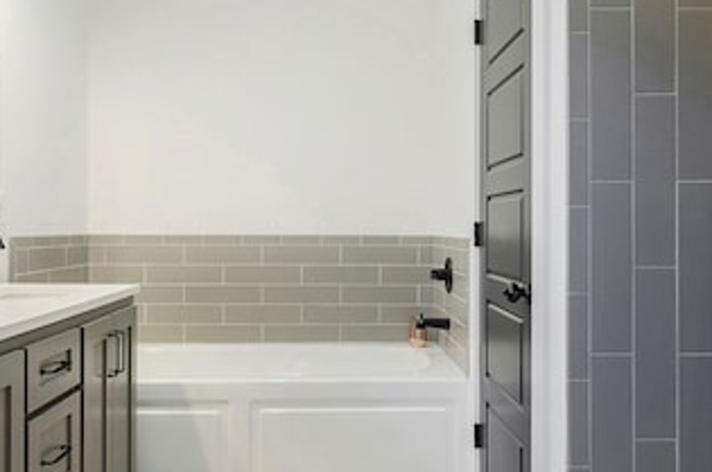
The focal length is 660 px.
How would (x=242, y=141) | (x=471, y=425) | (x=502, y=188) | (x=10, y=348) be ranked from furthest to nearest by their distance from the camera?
(x=242, y=141), (x=471, y=425), (x=502, y=188), (x=10, y=348)

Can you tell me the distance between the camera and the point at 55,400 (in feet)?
5.81

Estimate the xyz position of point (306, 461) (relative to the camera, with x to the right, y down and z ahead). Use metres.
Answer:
(-0.21, 0.93, 2.74)

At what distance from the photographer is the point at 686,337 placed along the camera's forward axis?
164 cm

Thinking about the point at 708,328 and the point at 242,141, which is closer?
the point at 708,328

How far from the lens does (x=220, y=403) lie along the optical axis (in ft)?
8.94

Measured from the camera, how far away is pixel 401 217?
3.54 meters

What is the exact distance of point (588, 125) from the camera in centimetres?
162

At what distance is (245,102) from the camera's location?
3488 mm

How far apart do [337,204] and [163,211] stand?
3.02 ft

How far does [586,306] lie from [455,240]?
1.40m

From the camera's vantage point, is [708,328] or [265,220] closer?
[708,328]

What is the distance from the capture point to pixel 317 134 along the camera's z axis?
350 cm

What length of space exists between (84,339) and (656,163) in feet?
5.43

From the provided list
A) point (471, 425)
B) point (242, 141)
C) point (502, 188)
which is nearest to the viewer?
point (502, 188)

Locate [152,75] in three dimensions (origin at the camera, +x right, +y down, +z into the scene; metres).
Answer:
(-1.07, -0.84, 3.47)

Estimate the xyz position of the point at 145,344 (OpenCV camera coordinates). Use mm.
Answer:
(-1098, 565, 3433)

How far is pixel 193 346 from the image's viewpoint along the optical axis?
3436 millimetres

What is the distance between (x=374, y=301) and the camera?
3518 millimetres

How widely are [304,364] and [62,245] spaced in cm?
128

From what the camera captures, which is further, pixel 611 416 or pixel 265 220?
pixel 265 220

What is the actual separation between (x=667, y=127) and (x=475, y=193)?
1064 millimetres

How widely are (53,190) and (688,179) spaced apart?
8.63 feet
